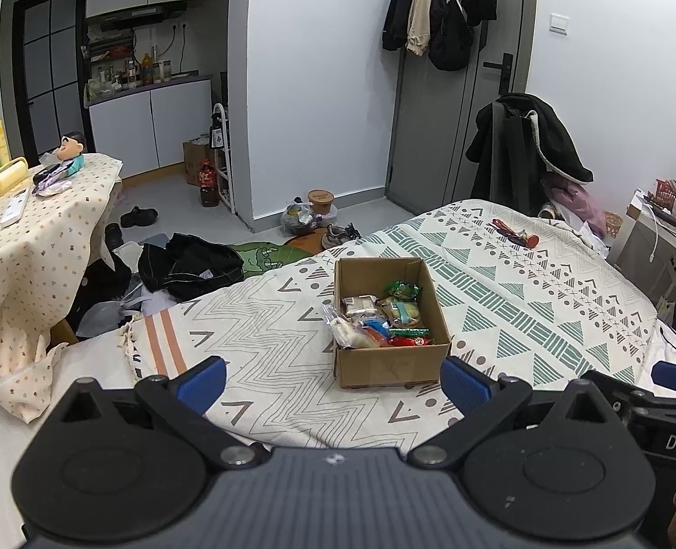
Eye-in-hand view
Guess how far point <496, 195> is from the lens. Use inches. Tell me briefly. Relative to the camera, point <496, 195> sits at a depth of 39.5 in.
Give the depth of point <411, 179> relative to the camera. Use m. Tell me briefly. In this image, the depth of point <411, 179> is roughly 1.826 m.
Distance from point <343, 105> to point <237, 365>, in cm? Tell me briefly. Straight-line distance, point <237, 365> to point <343, 105>: 145.2 cm.
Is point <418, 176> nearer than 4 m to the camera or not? yes
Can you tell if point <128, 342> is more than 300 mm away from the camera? yes
